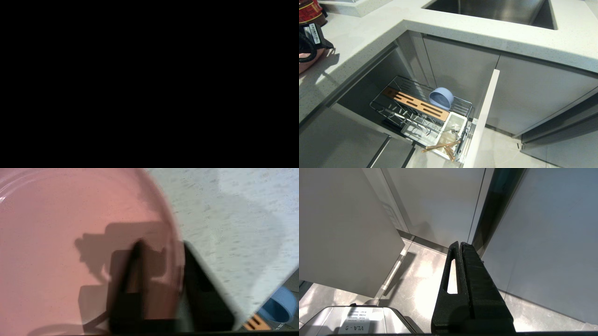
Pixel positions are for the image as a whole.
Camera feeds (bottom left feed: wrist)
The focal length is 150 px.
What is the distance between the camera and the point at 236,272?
0.13 metres

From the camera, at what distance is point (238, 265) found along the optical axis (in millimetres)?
128

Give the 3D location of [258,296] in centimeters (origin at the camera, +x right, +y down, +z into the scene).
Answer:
(9.0, 3.5, 12.4)

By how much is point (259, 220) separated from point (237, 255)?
3.5 cm

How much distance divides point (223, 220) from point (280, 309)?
15.22 inches

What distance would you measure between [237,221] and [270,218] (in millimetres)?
26

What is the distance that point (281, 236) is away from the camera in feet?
0.41

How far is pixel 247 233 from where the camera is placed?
0.422 feet

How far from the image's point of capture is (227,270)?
0.424ft

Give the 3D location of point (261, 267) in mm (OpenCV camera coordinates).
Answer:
(93, 11, 125)

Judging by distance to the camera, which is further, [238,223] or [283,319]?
[283,319]

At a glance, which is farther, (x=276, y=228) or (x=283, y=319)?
(x=283, y=319)

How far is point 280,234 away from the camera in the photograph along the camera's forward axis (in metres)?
0.12

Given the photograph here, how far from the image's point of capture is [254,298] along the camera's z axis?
0.12m

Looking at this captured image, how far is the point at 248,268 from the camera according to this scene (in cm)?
12.7

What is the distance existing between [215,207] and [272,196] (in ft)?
0.15

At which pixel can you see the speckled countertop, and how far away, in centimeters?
(233, 226), 13.0 centimeters

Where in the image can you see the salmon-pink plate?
(69, 237)
